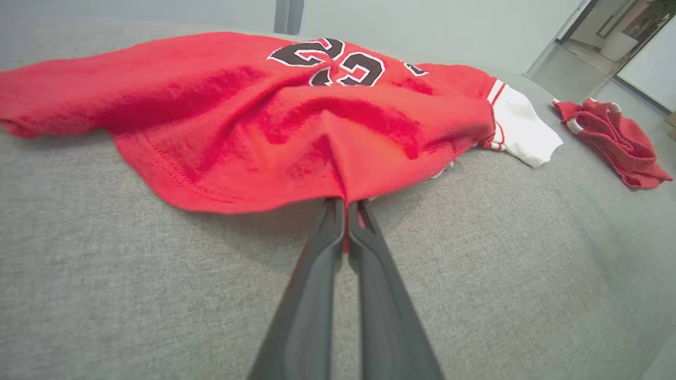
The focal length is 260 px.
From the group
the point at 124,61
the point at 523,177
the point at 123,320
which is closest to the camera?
the point at 123,320

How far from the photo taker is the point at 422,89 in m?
0.23

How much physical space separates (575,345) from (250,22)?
0.72 m

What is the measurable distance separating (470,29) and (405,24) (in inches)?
9.46

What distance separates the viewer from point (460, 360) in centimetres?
13.6

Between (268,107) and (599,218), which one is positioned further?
(599,218)

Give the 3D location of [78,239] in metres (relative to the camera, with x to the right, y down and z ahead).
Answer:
(-0.121, 0.027, 0.115)

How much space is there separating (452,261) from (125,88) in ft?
0.75

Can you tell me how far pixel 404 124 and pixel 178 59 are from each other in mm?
171

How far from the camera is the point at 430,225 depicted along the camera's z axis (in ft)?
0.59

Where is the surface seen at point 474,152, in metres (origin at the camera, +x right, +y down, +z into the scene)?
(0.134, -0.028, 0.250)

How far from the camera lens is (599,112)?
35.3 cm

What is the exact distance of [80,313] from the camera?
0.330ft

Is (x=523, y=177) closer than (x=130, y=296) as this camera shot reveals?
No

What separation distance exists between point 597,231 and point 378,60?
0.27 metres

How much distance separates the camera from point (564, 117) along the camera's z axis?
38.9cm

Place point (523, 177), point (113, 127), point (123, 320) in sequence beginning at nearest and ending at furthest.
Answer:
point (123, 320)
point (113, 127)
point (523, 177)

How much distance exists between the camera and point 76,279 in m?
0.11

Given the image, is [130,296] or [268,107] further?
[268,107]

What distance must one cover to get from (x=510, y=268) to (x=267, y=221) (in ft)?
0.56

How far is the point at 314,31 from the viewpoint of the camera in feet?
2.12

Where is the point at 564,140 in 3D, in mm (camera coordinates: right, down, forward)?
(308, -56, 341)

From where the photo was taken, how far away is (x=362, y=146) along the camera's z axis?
0.15m
